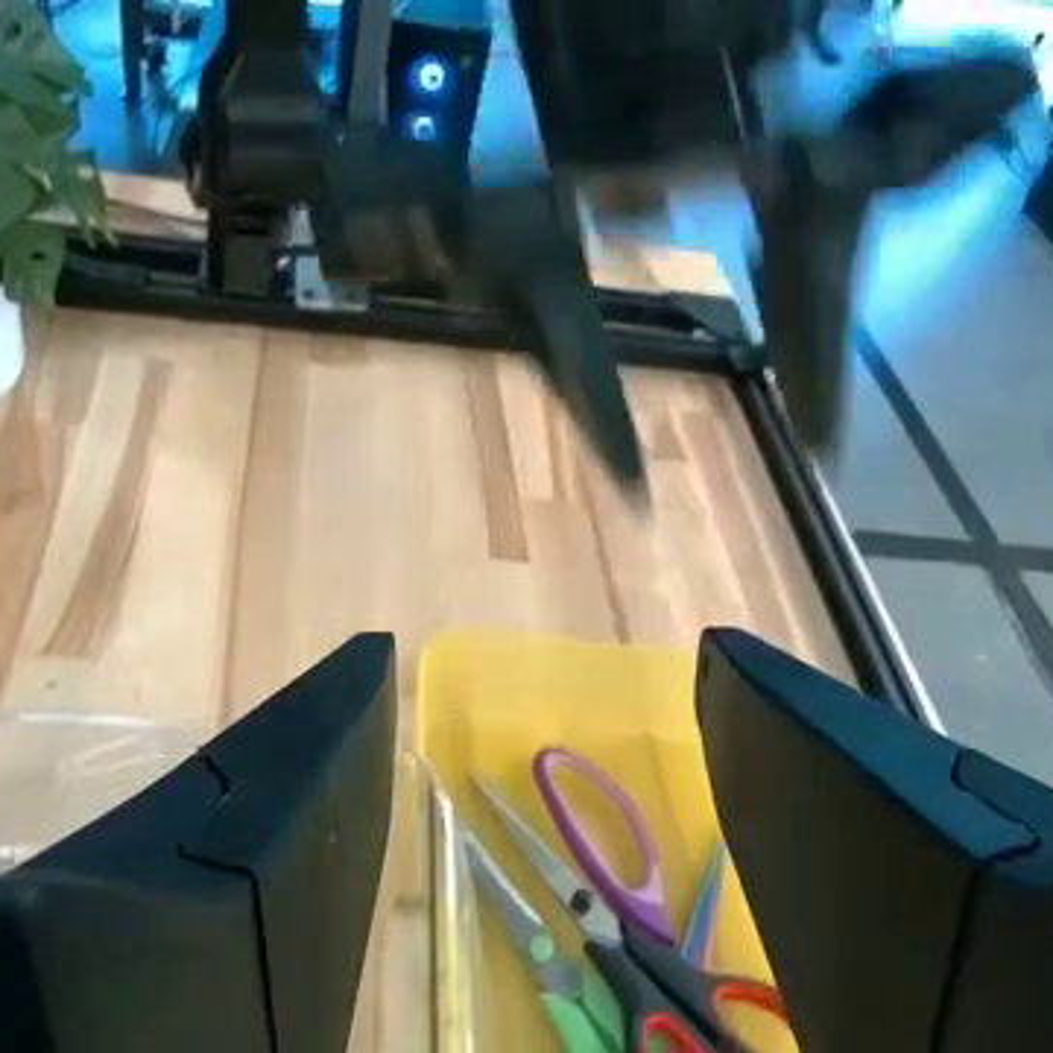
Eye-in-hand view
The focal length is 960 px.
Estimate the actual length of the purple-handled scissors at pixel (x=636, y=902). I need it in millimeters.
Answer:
101 millimeters
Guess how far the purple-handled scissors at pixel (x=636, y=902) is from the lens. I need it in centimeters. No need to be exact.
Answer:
42 centimeters
